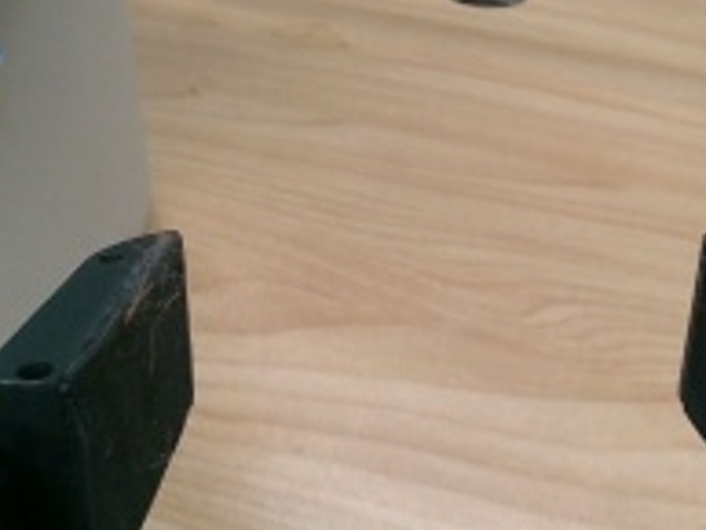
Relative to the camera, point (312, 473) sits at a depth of 20.9 centimeters.
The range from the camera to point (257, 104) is 33.5 centimeters.
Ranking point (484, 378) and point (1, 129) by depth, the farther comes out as point (484, 378).
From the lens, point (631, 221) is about 28.4 centimeters away.
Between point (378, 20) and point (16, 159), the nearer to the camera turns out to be point (16, 159).
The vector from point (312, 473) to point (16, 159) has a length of 10.8 centimeters.
